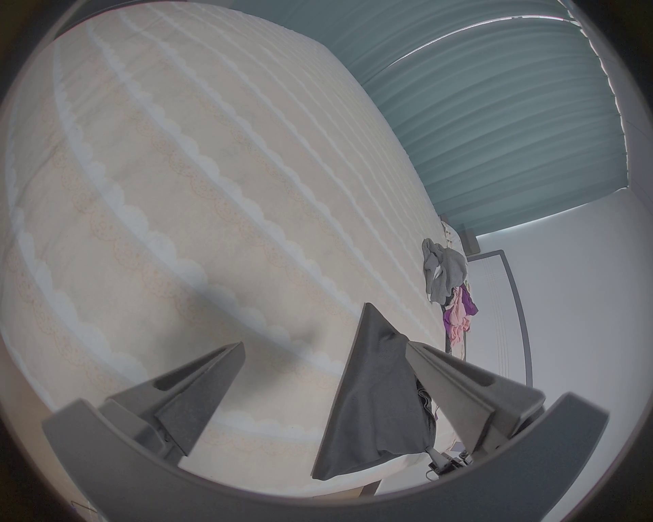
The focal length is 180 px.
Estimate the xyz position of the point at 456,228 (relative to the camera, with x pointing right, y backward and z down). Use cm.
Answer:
(132.9, -152.7, -33.5)

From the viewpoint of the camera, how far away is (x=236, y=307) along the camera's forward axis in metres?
0.12

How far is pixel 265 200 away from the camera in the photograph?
0.534 ft

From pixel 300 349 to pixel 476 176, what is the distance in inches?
69.36

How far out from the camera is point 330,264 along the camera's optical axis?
0.684ft

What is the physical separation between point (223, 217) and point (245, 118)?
0.439ft

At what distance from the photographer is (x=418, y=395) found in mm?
281

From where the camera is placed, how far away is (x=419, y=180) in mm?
987

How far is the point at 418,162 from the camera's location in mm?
1243

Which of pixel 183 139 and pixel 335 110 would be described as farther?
pixel 335 110

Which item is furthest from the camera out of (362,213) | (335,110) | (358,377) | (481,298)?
(481,298)

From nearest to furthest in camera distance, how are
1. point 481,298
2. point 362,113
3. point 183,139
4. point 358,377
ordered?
1. point 183,139
2. point 358,377
3. point 362,113
4. point 481,298

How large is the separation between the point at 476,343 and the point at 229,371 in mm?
1385

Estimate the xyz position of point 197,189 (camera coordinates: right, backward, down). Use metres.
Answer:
(-0.104, -0.117, -0.059)

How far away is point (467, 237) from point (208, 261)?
1993mm

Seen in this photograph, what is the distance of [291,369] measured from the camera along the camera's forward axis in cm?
13.8

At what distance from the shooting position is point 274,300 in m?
0.15

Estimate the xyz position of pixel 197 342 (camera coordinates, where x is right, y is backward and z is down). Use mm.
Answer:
(-86, -96, 54)

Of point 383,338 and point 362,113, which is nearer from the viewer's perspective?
point 383,338

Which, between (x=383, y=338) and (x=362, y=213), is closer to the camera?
(x=383, y=338)

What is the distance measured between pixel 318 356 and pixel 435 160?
163.3 centimetres

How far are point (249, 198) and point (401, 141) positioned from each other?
152.8cm

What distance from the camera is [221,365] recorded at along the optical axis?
2.52 inches
